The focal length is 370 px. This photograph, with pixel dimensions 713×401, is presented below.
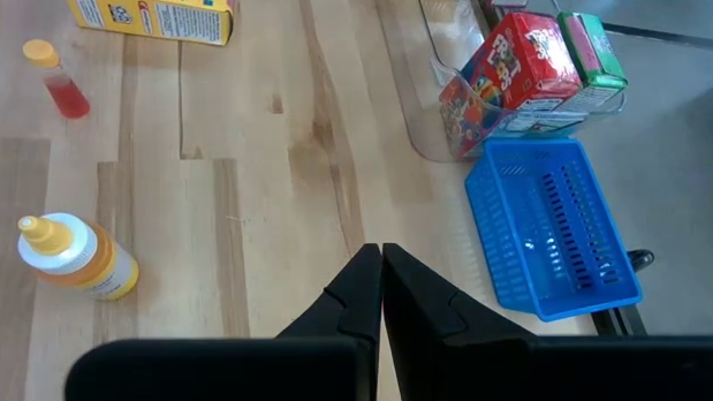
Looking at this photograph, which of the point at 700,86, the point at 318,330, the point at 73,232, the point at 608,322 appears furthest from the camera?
the point at 700,86

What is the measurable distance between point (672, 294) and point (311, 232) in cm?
187.1

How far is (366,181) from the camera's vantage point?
13.51 inches

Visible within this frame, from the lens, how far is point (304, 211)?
0.314 meters

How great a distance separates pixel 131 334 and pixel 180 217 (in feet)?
0.284

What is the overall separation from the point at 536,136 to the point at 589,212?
8.8 cm

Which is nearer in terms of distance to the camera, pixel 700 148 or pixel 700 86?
pixel 700 148

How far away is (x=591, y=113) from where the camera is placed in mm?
324

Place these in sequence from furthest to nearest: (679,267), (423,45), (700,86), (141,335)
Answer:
(700,86), (679,267), (423,45), (141,335)

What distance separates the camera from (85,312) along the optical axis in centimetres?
24.3

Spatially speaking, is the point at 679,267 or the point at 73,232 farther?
the point at 679,267

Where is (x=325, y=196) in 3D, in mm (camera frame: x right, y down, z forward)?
(-27, -3, 325)

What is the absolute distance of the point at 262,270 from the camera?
0.942 ft

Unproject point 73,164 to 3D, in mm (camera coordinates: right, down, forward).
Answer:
(-210, -27, 274)

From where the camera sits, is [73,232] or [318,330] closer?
[318,330]

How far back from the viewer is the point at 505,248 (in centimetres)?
31.8

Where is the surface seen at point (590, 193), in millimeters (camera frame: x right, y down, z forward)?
(217, -7, 348)

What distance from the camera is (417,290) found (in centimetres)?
7.5

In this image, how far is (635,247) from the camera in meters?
1.591

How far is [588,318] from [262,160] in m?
0.341

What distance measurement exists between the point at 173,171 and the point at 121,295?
0.100 metres

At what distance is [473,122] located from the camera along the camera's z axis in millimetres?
343

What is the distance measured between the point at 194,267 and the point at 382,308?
0.714ft
